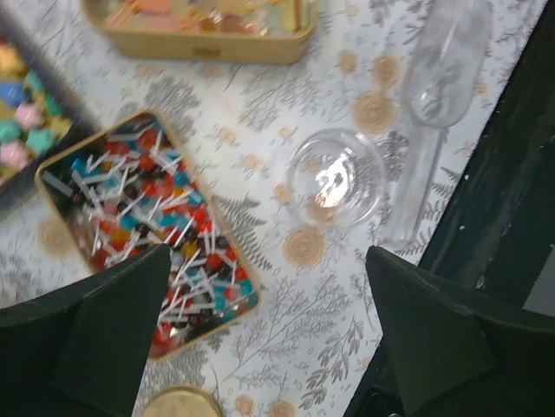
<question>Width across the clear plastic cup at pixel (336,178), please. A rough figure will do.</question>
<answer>10 centimetres.</answer>
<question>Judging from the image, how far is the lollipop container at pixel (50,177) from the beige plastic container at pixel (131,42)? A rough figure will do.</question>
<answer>13 centimetres.</answer>
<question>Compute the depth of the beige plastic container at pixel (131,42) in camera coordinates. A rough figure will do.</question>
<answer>28 centimetres.</answer>
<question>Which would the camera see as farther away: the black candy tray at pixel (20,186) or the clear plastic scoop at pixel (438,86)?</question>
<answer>The clear plastic scoop.</answer>
